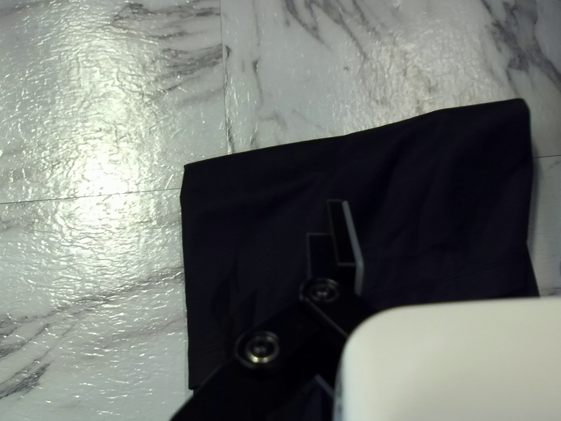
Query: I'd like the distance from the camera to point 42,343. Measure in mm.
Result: Looking through the camera, point 42,343 is about 321 millimetres away.
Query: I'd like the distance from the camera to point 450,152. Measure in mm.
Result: Looking through the camera, point 450,152 is about 298 millimetres away.
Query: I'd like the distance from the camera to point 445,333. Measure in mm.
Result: Looking through the camera, point 445,333 is about 74 millimetres away.
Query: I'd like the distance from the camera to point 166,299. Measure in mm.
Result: Looking through the camera, point 166,299 is about 323 millimetres away.
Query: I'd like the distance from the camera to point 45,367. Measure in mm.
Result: Looking through the camera, point 45,367 is about 316 millimetres away.
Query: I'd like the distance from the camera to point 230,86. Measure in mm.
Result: Looking through the camera, point 230,86 is about 366 millimetres away.
